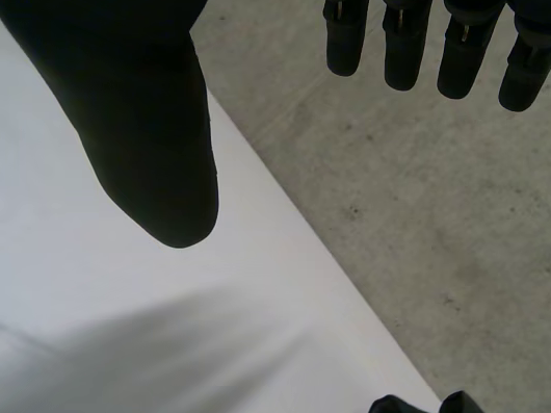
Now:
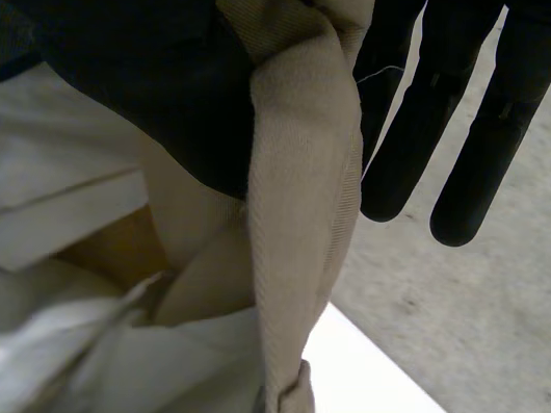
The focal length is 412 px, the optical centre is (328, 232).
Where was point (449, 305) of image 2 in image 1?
[386, 217]
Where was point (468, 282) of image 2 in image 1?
[405, 201]
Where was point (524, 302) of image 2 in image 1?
[445, 223]
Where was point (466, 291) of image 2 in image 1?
[401, 208]
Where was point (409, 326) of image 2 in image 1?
[350, 229]
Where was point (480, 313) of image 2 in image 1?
[409, 227]
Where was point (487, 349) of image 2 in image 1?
[408, 256]
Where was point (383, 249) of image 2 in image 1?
[342, 162]
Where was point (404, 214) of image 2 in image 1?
[365, 136]
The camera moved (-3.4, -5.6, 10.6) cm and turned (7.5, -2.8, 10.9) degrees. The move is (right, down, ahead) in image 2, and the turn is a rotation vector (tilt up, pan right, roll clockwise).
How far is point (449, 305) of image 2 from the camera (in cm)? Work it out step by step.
Same point in image 1: (386, 217)
Lens distortion: small
With the camera's turn undone = (386, 217) rotated by (-7.5, 2.8, -10.9) degrees = (408, 258)
Shift in y = 258 - 305 = -47 px
Pixels from centre = 258 - 232 = 26 px
Depth = (focal length * move down - pixels from centre * move ahead) / shift = (412 * (-5.6) - 26 * 10.6) / (-47) = (-2307.2 - 275.6) / (-47) = -2582.8 / (-47) = 55.0 cm
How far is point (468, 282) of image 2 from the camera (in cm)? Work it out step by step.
Same point in image 1: (405, 201)
Lens distortion: small
With the camera's turn undone = (405, 201) rotated by (-7.5, 2.8, -10.9) degrees = (423, 239)
Shift in x = 423 - 468 = -45 px
Pixels from centre = 423 - 328 = 95 px
Depth = (focal length * move right - pixels from centre * move ahead) / shift = (412 * (-3.4) - 95 * 10.6) / (-45) = (-1400.8 - 1007) / (-45) = -2407.8 / (-45) = 53.5 cm
